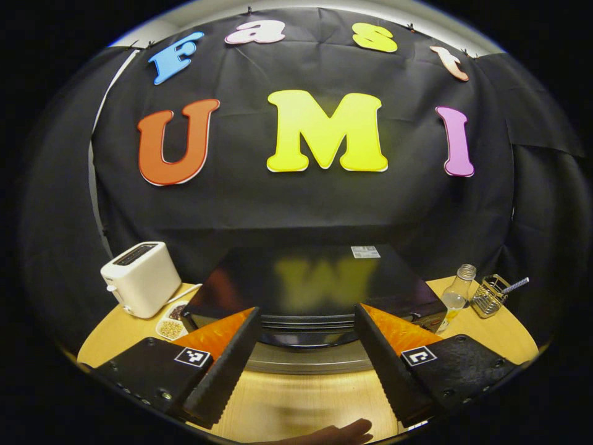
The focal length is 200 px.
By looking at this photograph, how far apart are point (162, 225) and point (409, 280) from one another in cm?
65.0

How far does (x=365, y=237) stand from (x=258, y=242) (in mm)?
297

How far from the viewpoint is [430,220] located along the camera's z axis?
20.16 inches

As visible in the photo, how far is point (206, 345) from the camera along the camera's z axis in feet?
0.260

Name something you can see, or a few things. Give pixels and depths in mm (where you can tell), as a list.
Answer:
- glossy black electric oven (312, 281): 241 mm
- counter (299, 408)

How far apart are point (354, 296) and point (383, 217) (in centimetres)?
37.6

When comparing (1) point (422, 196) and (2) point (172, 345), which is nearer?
(2) point (172, 345)

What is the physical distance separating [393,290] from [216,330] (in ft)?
0.646

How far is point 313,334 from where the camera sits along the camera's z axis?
0.159 metres

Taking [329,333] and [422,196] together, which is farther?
[422,196]

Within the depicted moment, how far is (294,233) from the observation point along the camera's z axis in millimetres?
522

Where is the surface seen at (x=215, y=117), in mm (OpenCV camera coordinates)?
(-236, -337, 454)

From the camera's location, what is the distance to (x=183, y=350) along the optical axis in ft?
0.209

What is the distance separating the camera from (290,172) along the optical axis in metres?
0.490

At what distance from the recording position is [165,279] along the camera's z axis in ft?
1.420

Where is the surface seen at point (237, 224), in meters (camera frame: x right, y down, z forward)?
(-0.161, 0.006, 0.520)

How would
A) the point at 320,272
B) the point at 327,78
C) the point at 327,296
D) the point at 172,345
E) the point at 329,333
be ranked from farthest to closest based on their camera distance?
1. the point at 327,78
2. the point at 320,272
3. the point at 327,296
4. the point at 329,333
5. the point at 172,345

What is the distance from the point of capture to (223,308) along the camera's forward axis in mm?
189
